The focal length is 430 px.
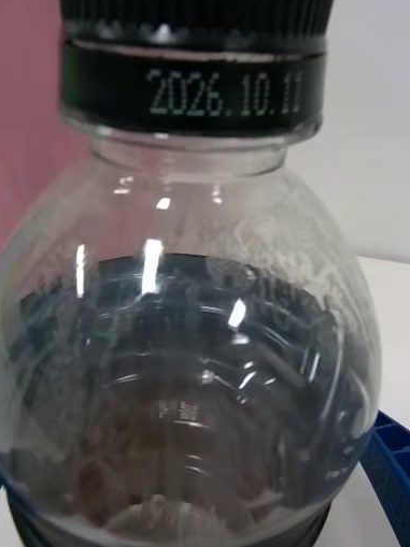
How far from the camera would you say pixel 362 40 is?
0.280 metres

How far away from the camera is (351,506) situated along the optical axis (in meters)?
0.179

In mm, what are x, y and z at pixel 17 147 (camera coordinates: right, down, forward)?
(-77, -52, 172)

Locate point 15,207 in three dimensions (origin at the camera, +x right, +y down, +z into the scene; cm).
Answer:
(-8.4, -2.9, 18.5)

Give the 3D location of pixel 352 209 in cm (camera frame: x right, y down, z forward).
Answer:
(11.6, -5.1, 34.1)

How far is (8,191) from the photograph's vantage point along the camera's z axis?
0.180m

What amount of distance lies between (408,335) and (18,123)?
0.838 ft

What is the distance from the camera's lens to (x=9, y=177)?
0.177 meters

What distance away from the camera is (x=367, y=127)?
0.307 metres

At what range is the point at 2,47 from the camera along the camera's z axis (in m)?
0.151

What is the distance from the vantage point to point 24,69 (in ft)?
0.517

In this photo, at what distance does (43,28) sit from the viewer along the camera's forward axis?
15.3 centimetres

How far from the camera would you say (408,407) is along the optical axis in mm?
228
